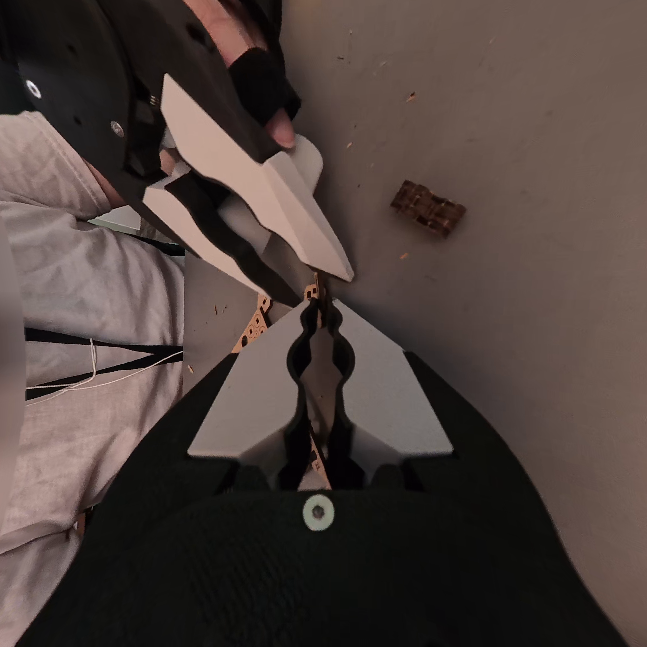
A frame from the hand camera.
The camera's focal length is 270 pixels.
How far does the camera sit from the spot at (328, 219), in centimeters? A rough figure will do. 16
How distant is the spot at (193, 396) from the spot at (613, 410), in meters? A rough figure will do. 0.12
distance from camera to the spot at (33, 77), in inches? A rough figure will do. 4
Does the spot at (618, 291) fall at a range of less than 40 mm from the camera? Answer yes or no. No
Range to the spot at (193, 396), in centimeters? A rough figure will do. 8
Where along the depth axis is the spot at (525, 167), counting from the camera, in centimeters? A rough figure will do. 9
